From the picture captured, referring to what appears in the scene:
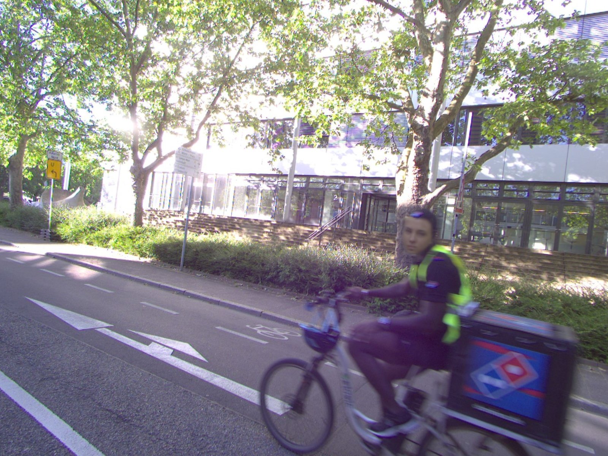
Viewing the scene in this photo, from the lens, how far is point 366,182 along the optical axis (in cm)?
2764

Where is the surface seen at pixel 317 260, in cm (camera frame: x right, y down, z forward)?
(33, 81, 960)

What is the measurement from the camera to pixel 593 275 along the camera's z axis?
12458 mm

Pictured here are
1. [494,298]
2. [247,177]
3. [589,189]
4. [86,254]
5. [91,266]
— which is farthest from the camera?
[247,177]

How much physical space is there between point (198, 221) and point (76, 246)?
8476 millimetres

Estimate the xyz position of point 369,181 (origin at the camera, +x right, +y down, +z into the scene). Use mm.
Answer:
(4743, -3256, 27464)

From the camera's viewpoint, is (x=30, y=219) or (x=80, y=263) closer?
(x=80, y=263)

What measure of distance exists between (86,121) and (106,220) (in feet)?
29.7

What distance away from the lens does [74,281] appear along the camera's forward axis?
8093 millimetres

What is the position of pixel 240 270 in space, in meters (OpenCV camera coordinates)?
(-1.79, 1.15, 10.45)

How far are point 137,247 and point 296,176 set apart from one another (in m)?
14.1

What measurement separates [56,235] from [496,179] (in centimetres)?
2009

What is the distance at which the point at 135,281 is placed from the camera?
9.43 m

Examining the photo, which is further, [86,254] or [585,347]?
[86,254]

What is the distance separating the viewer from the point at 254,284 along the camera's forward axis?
10.1 metres

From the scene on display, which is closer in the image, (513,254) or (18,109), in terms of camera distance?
(513,254)

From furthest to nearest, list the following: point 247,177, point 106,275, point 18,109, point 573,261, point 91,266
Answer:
point 247,177 > point 18,109 > point 573,261 > point 91,266 > point 106,275

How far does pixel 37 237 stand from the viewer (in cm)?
1588

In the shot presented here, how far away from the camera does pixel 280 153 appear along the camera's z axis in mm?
13146

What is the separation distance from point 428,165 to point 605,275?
8.20 m

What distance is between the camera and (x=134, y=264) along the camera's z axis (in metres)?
11.6

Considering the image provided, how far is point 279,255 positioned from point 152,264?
170 inches

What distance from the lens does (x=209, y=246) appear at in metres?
11.6
